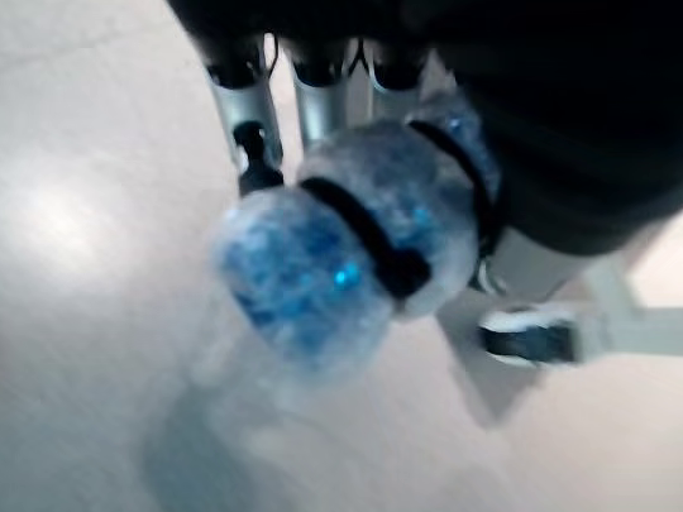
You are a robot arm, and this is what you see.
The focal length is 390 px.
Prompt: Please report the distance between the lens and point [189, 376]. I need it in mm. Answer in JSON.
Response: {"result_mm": 406}

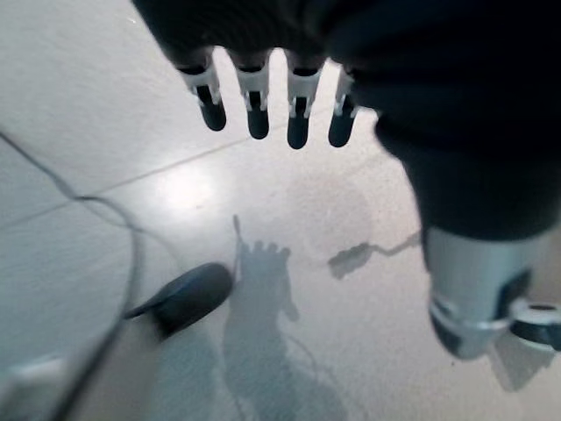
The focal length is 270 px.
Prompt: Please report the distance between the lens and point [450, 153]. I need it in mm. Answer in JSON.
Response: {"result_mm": 81}

